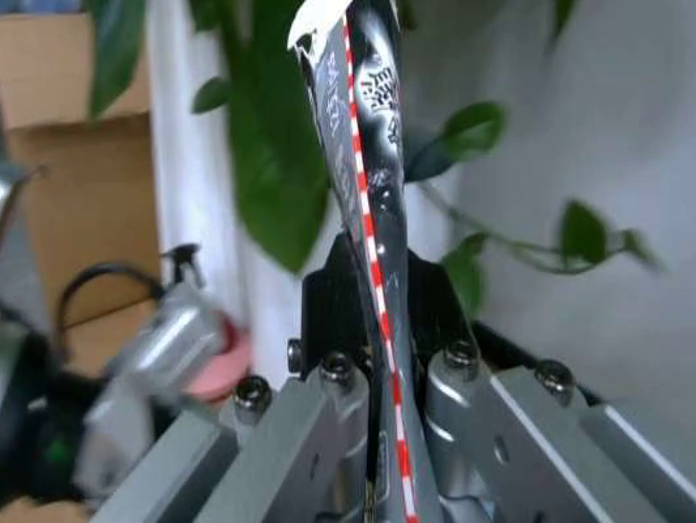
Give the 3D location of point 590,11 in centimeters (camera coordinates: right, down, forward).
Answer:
(41.6, -32.2, 73.8)

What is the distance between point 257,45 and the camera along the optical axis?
1.505ft

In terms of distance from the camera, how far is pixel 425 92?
102.3 cm

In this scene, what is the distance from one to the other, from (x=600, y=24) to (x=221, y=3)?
634mm

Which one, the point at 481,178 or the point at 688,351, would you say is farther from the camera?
the point at 481,178

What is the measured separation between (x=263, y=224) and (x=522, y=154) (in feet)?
2.009

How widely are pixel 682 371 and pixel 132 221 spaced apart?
1164 mm

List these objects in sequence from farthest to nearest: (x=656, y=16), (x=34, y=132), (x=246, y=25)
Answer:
(x=34, y=132), (x=656, y=16), (x=246, y=25)

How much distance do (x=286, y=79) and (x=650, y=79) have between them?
61.2 cm

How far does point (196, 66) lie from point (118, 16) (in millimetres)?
448

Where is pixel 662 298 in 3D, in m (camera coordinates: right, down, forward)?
(0.531, 0.047, 0.739)

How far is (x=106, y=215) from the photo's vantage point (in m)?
0.989

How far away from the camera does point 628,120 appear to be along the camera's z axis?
28.78 inches

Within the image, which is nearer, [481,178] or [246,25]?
[246,25]

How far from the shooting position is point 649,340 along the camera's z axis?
2.506 ft

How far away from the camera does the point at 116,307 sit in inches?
42.28

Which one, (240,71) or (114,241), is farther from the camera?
(114,241)

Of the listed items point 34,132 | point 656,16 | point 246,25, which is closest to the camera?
point 246,25

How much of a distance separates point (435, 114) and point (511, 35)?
214 millimetres

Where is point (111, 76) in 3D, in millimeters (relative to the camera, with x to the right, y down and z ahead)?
(-237, -139, 405)

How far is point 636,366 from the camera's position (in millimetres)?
786

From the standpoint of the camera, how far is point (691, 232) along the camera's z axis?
2.277ft

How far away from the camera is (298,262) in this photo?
1.601ft
